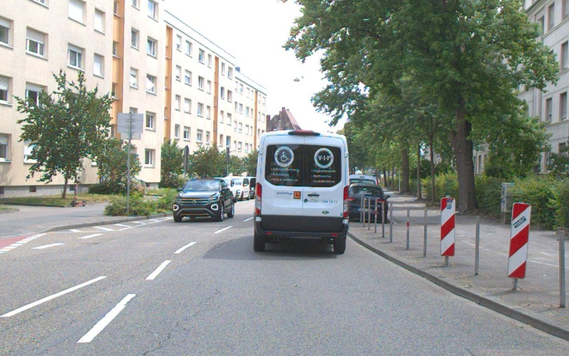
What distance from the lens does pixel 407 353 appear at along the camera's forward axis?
6837 mm

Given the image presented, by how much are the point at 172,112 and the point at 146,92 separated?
49.8 feet

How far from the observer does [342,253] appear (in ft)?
53.1

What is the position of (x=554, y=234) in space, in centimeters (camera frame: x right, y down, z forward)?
(724, 145, 2025)

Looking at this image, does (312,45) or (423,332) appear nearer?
(423,332)

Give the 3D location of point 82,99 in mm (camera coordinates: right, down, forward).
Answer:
(-10249, -3766, 38981)

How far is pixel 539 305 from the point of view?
9.18 m

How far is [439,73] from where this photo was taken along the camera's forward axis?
29.8 m

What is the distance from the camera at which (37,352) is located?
6.71m

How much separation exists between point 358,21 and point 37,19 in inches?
755

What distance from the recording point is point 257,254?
15.6 metres

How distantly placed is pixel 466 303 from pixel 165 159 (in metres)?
57.5

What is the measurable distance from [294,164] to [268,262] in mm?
2156

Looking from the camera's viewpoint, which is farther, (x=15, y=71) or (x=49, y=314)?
(x=15, y=71)

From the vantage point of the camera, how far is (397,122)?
43341 millimetres

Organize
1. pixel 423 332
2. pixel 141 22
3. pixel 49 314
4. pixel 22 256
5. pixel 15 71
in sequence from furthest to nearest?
pixel 141 22 → pixel 15 71 → pixel 22 256 → pixel 49 314 → pixel 423 332

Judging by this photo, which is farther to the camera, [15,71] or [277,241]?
[15,71]

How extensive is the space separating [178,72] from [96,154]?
120 ft

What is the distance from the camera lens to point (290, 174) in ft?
50.1

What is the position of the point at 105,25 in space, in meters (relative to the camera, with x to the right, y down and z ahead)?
(-11.84, -9.63, 51.00)

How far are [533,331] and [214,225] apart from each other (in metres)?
18.0

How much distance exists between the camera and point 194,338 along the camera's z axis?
7375 millimetres

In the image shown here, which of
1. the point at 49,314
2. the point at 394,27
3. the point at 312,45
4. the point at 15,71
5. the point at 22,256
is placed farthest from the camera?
the point at 15,71
